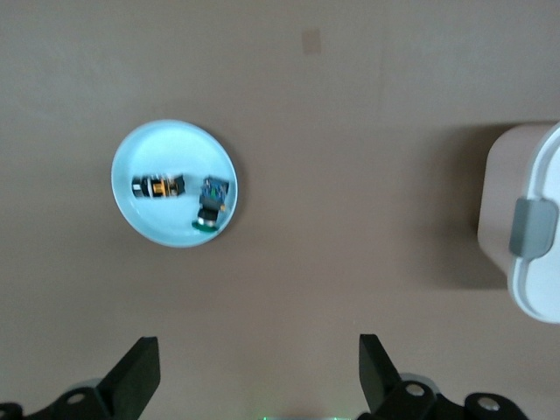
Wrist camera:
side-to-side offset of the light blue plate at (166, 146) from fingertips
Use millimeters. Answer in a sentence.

The horizontal offset in the image from the tool tip to the light blue plate at (166, 146) is 159 mm to the left.

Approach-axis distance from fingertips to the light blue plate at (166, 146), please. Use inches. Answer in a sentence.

Along the tool axis, the light blue plate at (166, 146) sits beyond the tool tip by 13.3 in.

